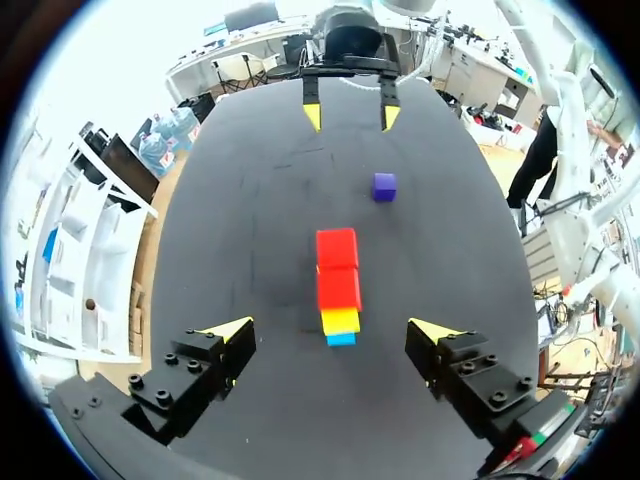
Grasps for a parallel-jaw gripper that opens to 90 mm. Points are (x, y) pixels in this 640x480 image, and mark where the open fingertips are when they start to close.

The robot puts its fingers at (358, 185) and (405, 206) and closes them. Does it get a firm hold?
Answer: Yes

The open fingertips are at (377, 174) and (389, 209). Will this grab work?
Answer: Yes

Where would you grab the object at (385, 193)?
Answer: [[366, 191], [399, 191]]

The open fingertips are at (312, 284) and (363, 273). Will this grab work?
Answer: Yes

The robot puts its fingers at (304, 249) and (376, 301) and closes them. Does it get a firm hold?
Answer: Yes

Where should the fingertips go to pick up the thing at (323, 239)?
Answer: [[309, 279], [367, 276]]

